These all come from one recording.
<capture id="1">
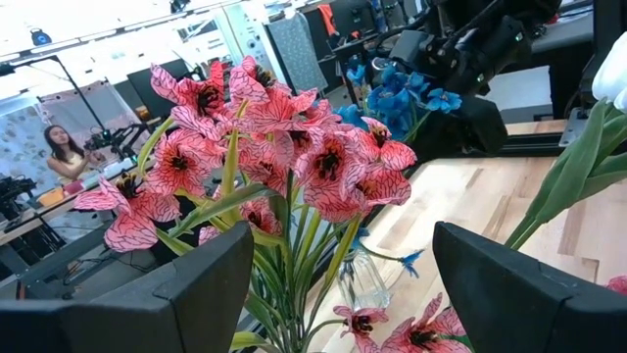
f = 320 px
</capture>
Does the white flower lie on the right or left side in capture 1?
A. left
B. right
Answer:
B
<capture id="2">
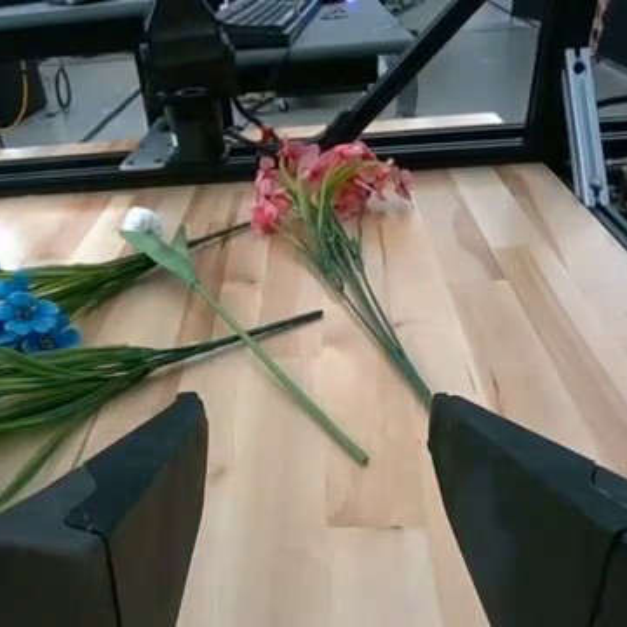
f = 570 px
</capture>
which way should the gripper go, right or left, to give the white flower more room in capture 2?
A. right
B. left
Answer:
A
